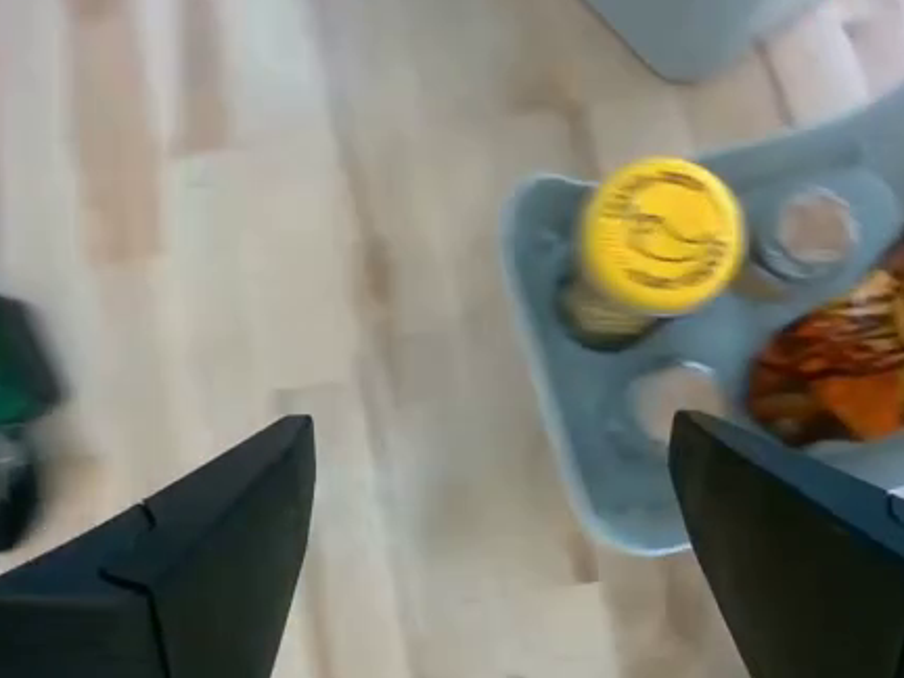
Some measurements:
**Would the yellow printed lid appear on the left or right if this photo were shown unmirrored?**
right

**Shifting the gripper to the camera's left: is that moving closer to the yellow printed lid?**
no

